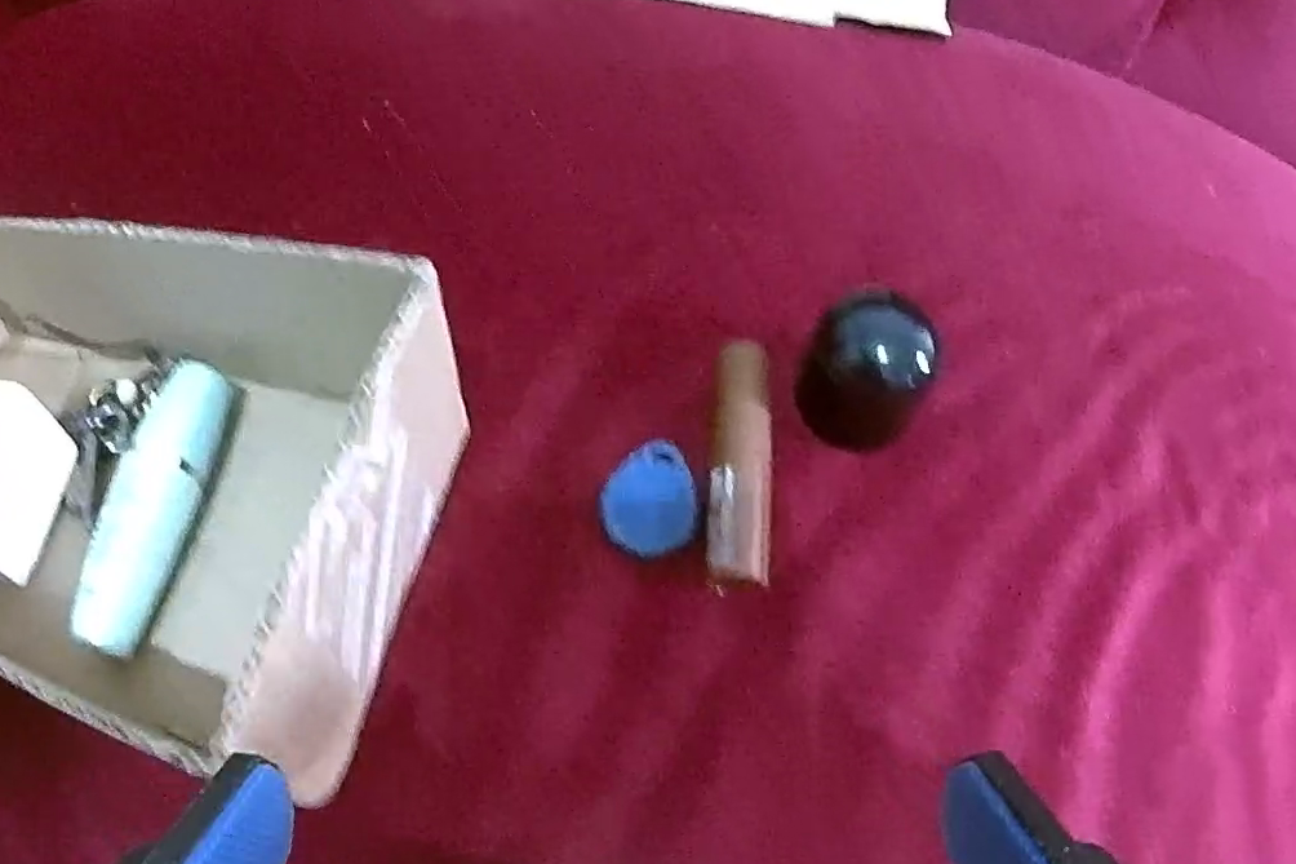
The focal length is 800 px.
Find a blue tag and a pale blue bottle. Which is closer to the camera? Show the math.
Blue tag: pixel (653, 501), depth ≈ 22.3 cm
Pale blue bottle: pixel (154, 521), depth ≈ 19.2 cm
Depths: 19.2 < 22.3
Answer: pale blue bottle
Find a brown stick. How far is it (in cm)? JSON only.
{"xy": [744, 469], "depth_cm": 21.4}
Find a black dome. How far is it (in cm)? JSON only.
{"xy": [873, 372], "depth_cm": 20.7}
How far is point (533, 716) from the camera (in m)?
0.201
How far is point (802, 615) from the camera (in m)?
0.214
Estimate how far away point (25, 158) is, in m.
0.295
